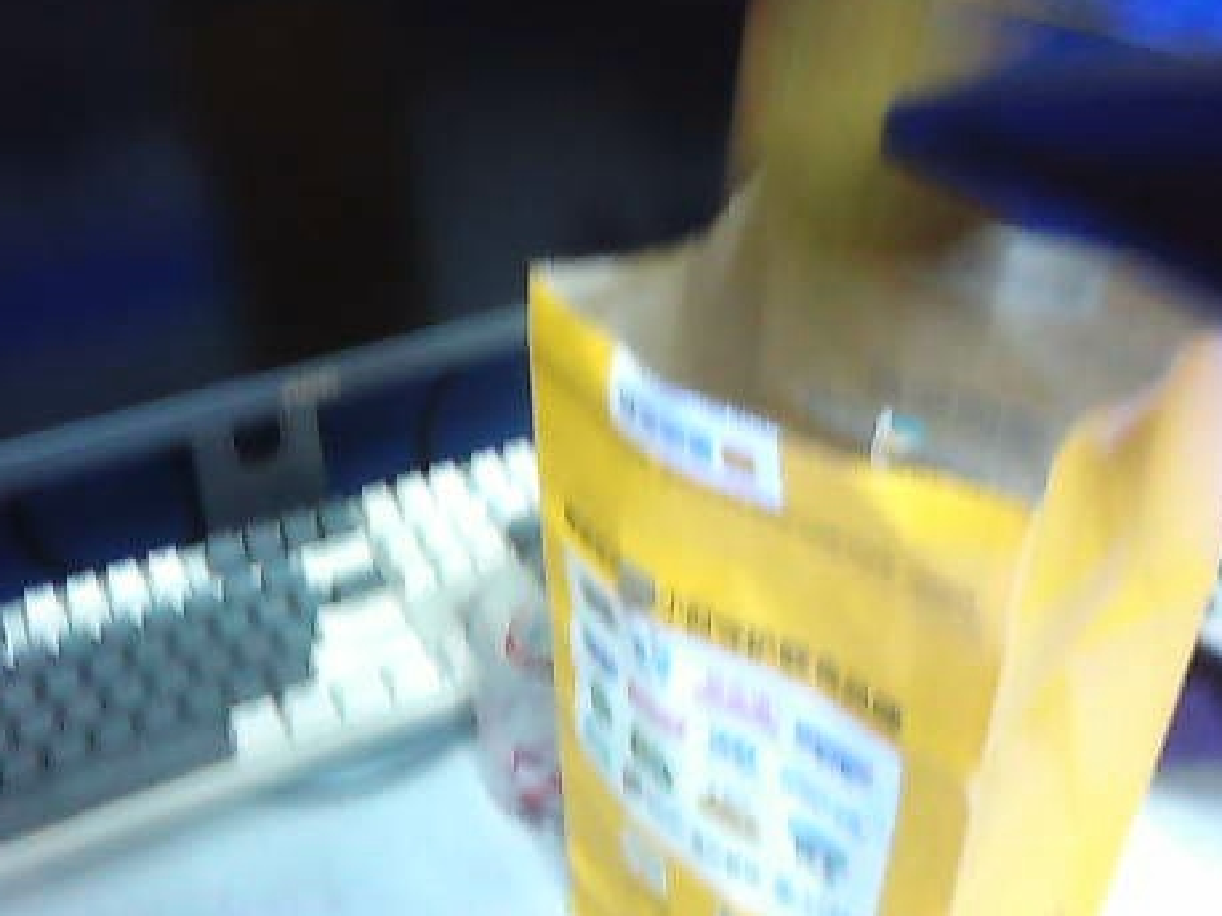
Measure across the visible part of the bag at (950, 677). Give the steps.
Real span ~ 17.0 cm
Edges: (551, 606), (1167, 717)
Span in pixels = sqrt((1167 - 551)**2 + (717 - 606)**2) = 626 px
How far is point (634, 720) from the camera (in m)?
0.350
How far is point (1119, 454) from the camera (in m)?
0.242
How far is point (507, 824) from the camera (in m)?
0.522
